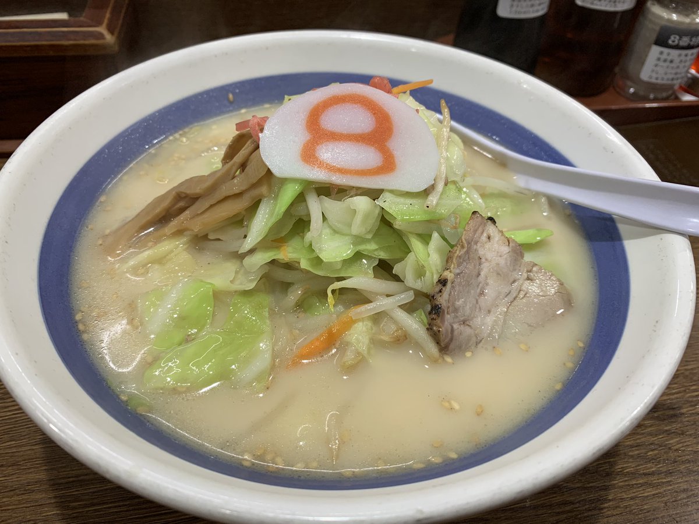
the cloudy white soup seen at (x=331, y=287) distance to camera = 0.213 m
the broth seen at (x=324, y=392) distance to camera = 0.205 m
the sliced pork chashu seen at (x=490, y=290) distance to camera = 0.219 m
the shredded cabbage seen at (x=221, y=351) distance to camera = 0.207 m
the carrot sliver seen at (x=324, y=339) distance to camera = 0.212 m
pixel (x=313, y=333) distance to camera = 0.217 m
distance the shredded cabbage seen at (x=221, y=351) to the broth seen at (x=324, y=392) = 0.033 m
